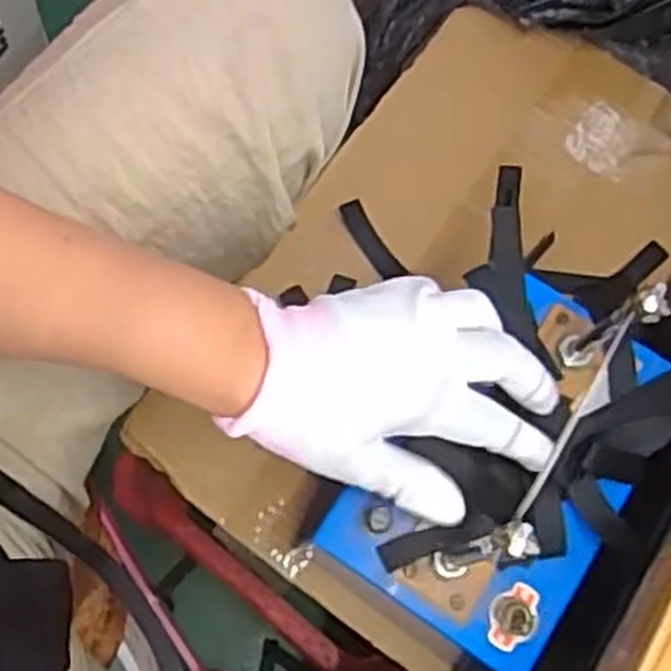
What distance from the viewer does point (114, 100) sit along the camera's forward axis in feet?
1.453

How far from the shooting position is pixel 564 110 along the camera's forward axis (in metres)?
0.694

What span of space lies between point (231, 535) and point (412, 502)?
0.546ft

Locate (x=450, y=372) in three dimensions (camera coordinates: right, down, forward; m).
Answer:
(0.050, 0.016, 0.433)

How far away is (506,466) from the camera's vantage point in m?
0.447

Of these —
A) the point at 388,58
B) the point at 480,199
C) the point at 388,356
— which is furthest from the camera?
the point at 388,58

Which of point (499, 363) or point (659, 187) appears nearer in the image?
point (499, 363)

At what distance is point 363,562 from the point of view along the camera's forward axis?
0.449 metres

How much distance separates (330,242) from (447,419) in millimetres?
244

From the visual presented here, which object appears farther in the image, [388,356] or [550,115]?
[550,115]

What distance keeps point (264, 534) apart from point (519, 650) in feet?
0.572

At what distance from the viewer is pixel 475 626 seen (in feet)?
1.469

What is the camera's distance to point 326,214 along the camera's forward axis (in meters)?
0.636

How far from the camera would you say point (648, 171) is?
672mm

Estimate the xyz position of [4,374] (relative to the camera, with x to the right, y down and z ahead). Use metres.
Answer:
(-0.161, 0.019, 0.447)

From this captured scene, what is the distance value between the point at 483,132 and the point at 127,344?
0.351 meters

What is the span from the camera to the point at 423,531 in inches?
17.68

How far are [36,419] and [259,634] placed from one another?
624 millimetres

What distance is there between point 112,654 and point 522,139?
1.399 feet

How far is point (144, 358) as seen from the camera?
39.8 centimetres

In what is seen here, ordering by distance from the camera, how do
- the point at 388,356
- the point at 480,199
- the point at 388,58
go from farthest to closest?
the point at 388,58 > the point at 480,199 > the point at 388,356

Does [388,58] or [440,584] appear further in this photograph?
[388,58]

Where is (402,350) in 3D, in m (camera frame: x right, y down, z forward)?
(0.029, 0.006, 0.429)
